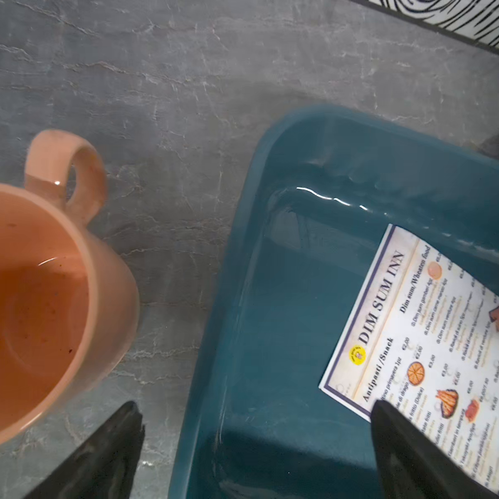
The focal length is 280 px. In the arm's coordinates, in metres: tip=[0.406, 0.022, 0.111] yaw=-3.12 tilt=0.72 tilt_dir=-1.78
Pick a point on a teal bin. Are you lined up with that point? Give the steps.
Teal bin: pixel (345, 174)
Where the gripper would land if lowered vertically: (228, 366)
Gap right in the picture ≈ 0.082 m
Gap up in the picture ≈ 0.126 m
Picture right, in the arm's axes = (cos(yaw), sin(yaw)) = (cos(-3.12), sin(-3.12)) = (-1.000, -0.022)
Picture up, in the arm's axes = (-sin(yaw), cos(yaw)) = (0.022, -1.000)
Move = gap right × picture right + gap up × picture up = 0.082 × (-1.000, -0.022) + 0.126 × (0.022, -1.000) = (-0.079, -0.128) m
Target = tip + move = (0.406, 0.022) + (-0.079, -0.128) = (0.327, -0.106) m
Length of the move = √((-0.079)² + (-0.128)²) = 0.150 m
Lined up (within 0.02 m)? 0.150 ≥ 0.02, so no
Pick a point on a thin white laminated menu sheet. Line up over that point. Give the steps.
Thin white laminated menu sheet: pixel (439, 349)
Where the gripper would land if lowered vertically: (228, 366)
Gap right in the picture ≈ 0.164 m
Gap up in the picture ≈ 0.007 m
Picture right, in the arm's axes = (cos(yaw), sin(yaw)) = (cos(-3.12), sin(-3.12)) = (-1.000, -0.022)
Picture up, in the arm's axes = (-sin(yaw), cos(yaw)) = (0.022, -1.000)
Move = gap right × picture right + gap up × picture up = 0.164 × (-1.000, -0.022) + 0.007 × (0.022, -1.000) = (-0.164, -0.011) m
Target = tip + move = (0.406, 0.022) + (-0.164, -0.011) = (0.242, 0.011) m
Length of the move = √((-0.164)² + (-0.011)²) = 0.164 m
Lined up to begin with (within 0.02 m)? 0.164 ≥ 0.02, so no
